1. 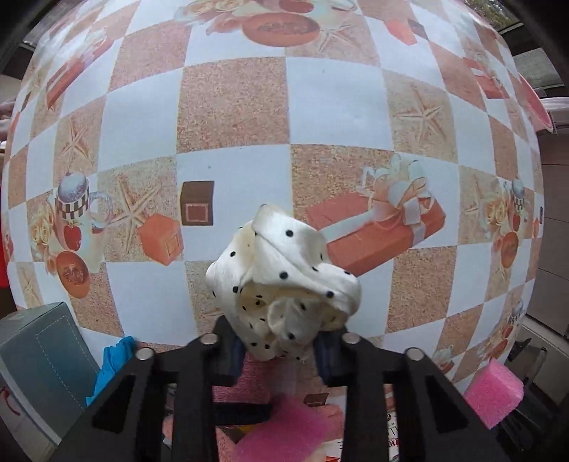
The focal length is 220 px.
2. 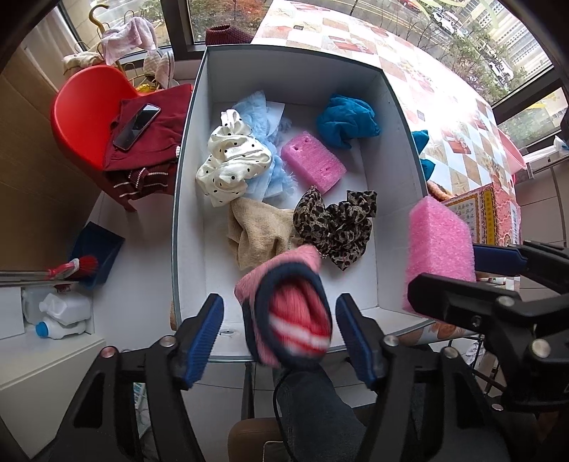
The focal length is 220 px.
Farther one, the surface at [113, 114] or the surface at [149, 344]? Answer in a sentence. Of the pair the surface at [113, 114] and the surface at [149, 344], the one farther out is the surface at [149, 344].
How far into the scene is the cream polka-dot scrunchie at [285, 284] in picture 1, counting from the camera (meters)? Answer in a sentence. Relative to the camera, the cream polka-dot scrunchie at [285, 284] in picture 1 sits at a depth of 0.074m.
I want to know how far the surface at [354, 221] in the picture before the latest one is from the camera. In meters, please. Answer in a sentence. The camera is separated from the surface at [354, 221] in the picture before the latest one by 0.121m.
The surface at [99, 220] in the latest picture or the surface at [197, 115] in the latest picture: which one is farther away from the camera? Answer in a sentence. For the surface at [99, 220] in the latest picture versus the surface at [197, 115] in the latest picture, the deeper object is the surface at [99, 220] in the latest picture.
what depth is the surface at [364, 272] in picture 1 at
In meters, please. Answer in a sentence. From the lens, the surface at [364, 272] in picture 1 is about 0.128m away.
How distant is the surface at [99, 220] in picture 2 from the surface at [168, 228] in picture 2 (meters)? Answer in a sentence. The surface at [99, 220] in picture 2 lies at a distance from the surface at [168, 228] in picture 2 of about 0.365m.
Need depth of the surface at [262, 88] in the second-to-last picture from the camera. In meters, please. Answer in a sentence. The distance between the camera and the surface at [262, 88] in the second-to-last picture comes out to 0.104m.
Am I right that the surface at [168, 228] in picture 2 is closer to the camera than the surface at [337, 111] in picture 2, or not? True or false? False.
